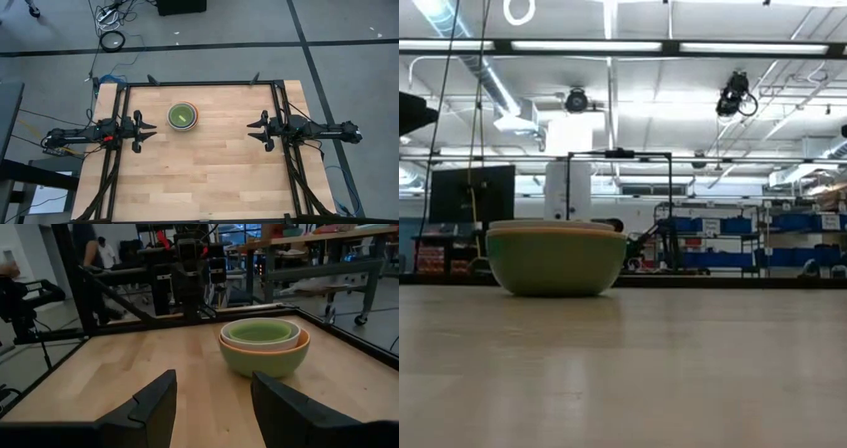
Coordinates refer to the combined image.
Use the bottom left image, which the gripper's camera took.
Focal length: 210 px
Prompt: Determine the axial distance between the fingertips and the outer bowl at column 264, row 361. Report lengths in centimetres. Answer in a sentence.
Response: The approach-axis offset between the TCP and the outer bowl at column 264, row 361 is 23.3 centimetres.

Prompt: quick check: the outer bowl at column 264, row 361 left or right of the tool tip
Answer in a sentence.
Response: To reach the outer bowl at column 264, row 361, the hand has to go right.

